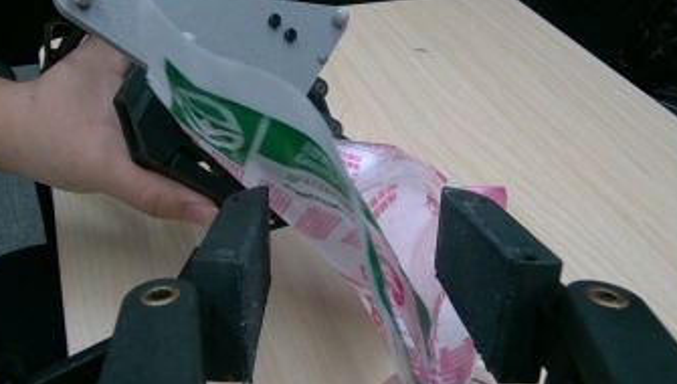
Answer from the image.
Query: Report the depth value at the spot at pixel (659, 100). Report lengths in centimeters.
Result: Close to 163.9 centimeters.
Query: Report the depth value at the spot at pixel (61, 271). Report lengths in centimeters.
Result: Close to 26.3 centimeters.
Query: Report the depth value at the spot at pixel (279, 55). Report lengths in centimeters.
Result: Close to 14.4 centimeters.
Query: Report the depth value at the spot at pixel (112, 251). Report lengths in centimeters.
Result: Close to 27.8 centimeters.
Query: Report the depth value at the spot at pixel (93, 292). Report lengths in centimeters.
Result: Close to 25.8 centimeters.
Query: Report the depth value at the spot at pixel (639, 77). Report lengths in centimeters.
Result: Close to 165.0 centimeters.
